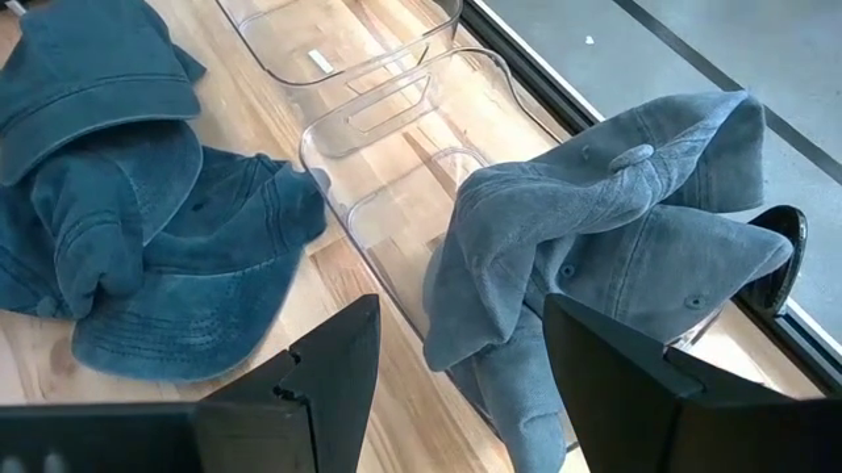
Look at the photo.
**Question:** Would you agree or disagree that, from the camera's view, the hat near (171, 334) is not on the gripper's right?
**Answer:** agree

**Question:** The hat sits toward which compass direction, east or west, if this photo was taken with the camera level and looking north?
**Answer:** west

